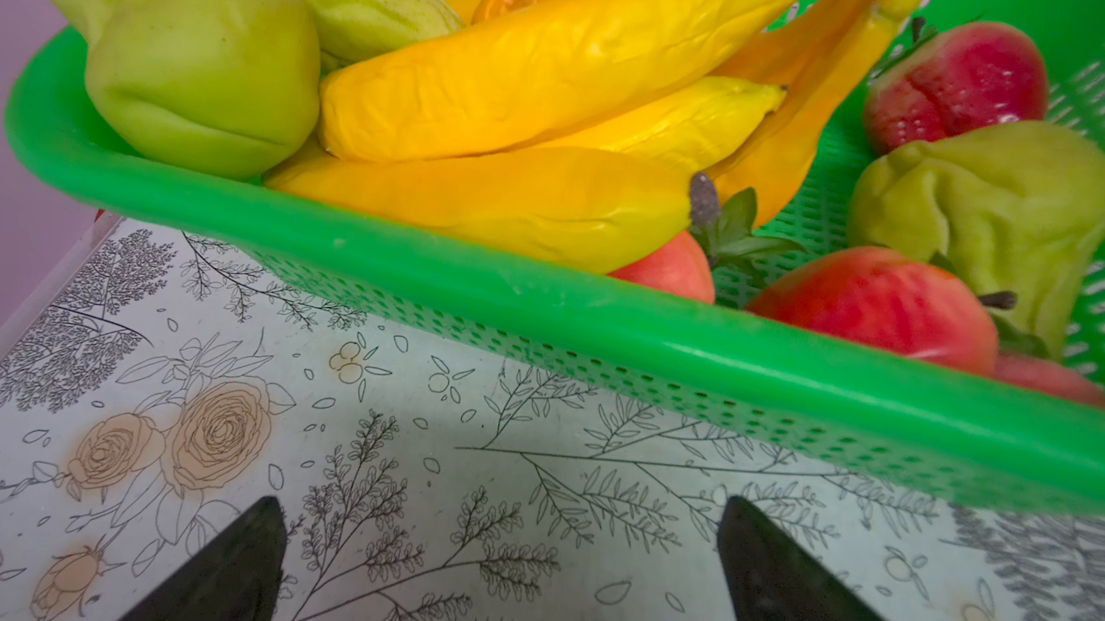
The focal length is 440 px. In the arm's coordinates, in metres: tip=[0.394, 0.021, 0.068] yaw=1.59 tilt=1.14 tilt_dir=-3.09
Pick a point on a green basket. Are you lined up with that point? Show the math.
Green basket: at (983, 443)
Spot straight below the gripper: (513, 563)
Gap right in the picture ~ 0.073 m
Gap up in the picture ~ 0.002 m
Picture right, in the arm's axes = (cos(yaw), sin(yaw)) = (cos(1.59), sin(1.59)) = (-0.019, 1.000)
Picture up, in the arm's axes = (-sin(yaw), cos(yaw)) = (-1.000, -0.019)
Move = gap right * picture right + gap up * picture up = 0.073 * (-0.019, 1.000) + 0.002 * (-1.000, -0.019) = (-0.003, 0.073) m
New position = tip + move = (0.394, 0.021) + (-0.003, 0.073) = (0.391, 0.094) m
Distance to move = sqrt((-0.003)**2 + 0.073**2) = 0.073 m
Lined up (within 0.02 m)? 0.073 >= 0.02, so no
